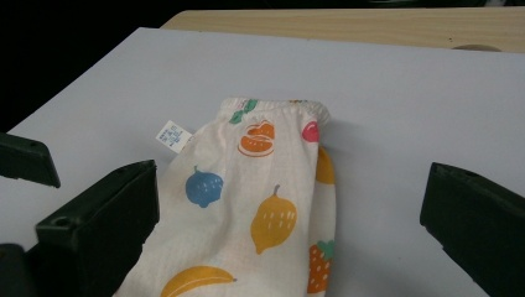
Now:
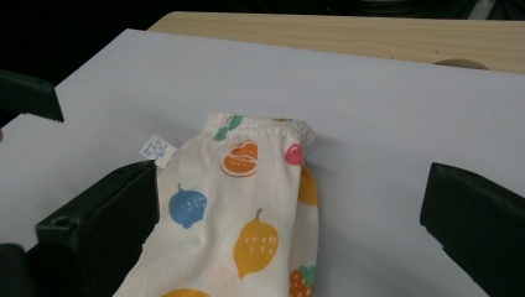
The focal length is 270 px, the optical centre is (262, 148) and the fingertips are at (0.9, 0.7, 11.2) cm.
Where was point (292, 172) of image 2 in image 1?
[310, 148]
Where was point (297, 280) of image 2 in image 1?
[316, 254]
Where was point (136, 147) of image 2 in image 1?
[151, 135]
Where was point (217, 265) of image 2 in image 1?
[234, 243]
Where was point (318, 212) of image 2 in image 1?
[335, 189]
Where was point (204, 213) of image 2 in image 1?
[221, 193]
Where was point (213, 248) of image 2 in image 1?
[230, 226]
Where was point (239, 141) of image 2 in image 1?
[255, 122]
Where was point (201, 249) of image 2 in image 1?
[218, 227]
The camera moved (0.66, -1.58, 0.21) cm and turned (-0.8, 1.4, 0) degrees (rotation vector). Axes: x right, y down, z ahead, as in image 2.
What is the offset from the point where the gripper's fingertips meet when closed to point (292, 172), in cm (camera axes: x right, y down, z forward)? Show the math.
In image 1: (310, 148)
Lens distortion: small
With the camera's turn undone = (310, 148) rotated by (0.8, -1.4, 0) degrees = (303, 144)
Disparity in y = 144 - 172 = -28 px
Pixels from centre = 144 - 148 = -4 px
Depth = (focal length * move down - pixels from centre * move ahead) / disparity = (270 * (-1.58) - (-4) * 0.21) / (-28) = (-426.6 - (-0.84)) / (-28) = -425.76 / (-28) = 15.2 cm
Right of the camera = (x - centre x) * depth / focal length = (292 - 262) * 15.2 / 270 = 1.7 cm
Down from the camera = (y - centre y) * depth / focal length = (172 - 148) * 15.2 / 270 = 1.4 cm
Offset = (right, down, depth) - fingertips = (1.7, 1.4, 15.2) - (0.9, 0.7, 11.2) = (0.8, 0.7, 4.0) cm
Between the fingers? no
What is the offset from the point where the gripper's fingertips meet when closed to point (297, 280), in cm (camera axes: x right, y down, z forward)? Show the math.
In image 1: (316, 254)
Lens distortion: small
With the camera's turn undone = (316, 254) rotated by (0.8, -1.4, 0) degrees = (309, 249)
Disparity in y = 249 - 280 = -31 px
Pixels from centre = 249 - 148 = 101 px
Depth = (focal length * move down - pixels from centre * move ahead) / disparity = (270 * (-1.58) - 101 * 0.21) / (-31) = (-426.6 - 21.21) / (-31) = -447.81 / (-31) = 14.4 cm
Right of the camera = (x - centre x) * depth / focal length = (297 - 262) * 14.4 / 270 = 1.9 cm
Down from the camera = (y - centre y) * depth / focal length = (280 - 148) * 14.4 / 270 = 7.0 cm
Offset = (right, down, depth) - fingertips = (1.9, 7.0, 14.4) - (0.9, 0.7, 11.2) = (1.0, 6.3, 3.2) cm
Between the fingers? no
